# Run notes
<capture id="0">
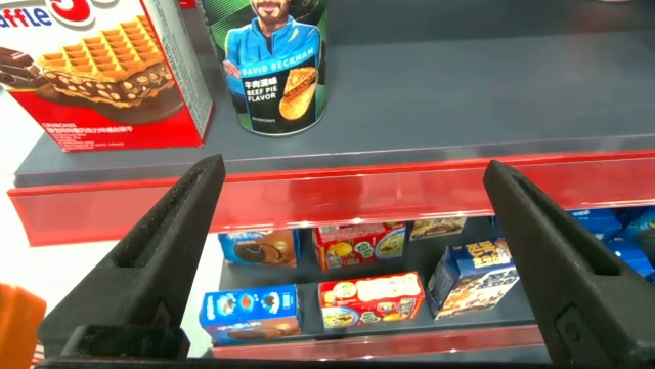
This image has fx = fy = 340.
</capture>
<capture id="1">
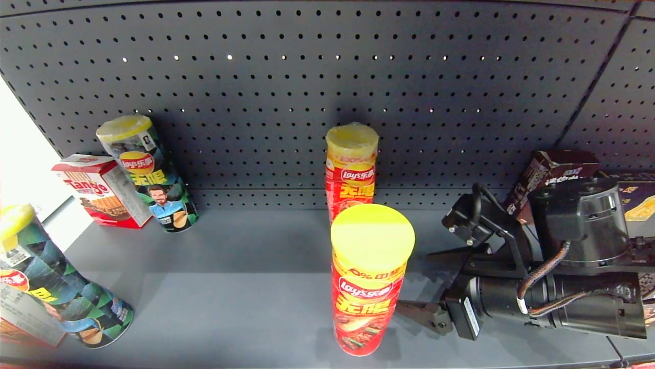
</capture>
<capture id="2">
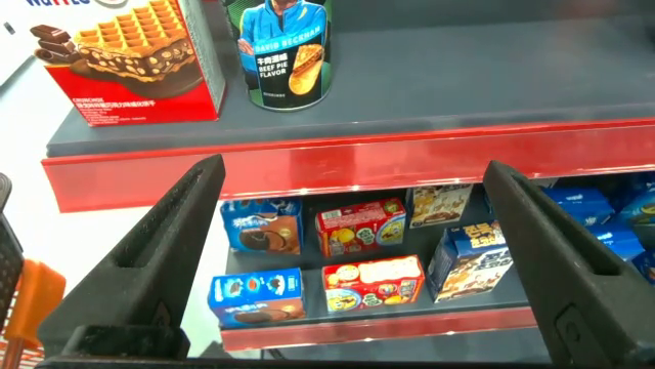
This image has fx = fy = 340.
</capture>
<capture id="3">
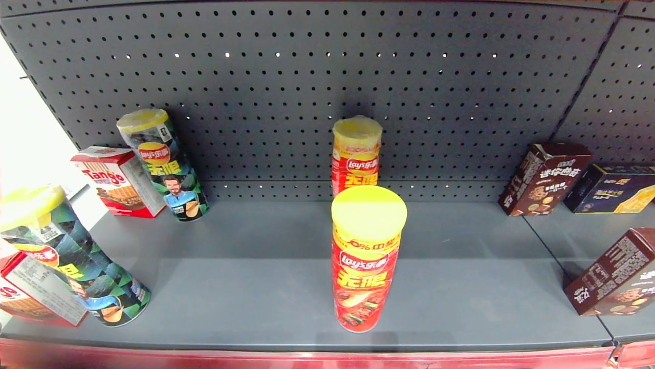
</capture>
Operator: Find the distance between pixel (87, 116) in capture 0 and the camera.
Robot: It's 20.2 centimeters away.
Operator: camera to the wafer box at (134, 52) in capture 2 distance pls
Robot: Approximately 20.3 centimeters.
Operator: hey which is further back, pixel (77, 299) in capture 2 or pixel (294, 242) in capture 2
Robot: Looks like pixel (294, 242) in capture 2.
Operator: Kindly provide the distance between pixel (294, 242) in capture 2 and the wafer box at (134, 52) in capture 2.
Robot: Around 43.6 centimeters, point to point.
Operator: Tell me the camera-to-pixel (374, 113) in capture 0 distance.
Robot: About 23.9 centimeters.
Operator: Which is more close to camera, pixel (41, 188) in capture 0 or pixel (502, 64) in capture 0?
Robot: Should be pixel (41, 188) in capture 0.
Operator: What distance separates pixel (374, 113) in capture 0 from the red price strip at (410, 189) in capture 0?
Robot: About 6.2 centimeters.
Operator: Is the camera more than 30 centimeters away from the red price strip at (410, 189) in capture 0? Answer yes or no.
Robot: No
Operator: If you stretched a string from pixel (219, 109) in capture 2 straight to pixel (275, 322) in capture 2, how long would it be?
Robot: Approximately 39.5 centimeters.
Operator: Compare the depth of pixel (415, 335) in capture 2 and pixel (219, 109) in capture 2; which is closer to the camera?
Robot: Pixel (219, 109) in capture 2, I think.
